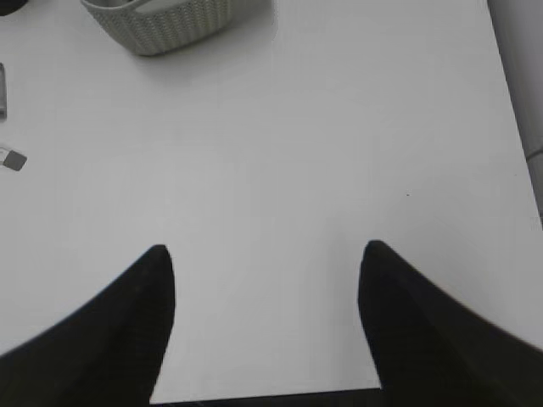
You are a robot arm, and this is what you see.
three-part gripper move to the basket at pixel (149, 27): left by 9.8 cm, up by 5.0 cm, forward by 28.9 cm
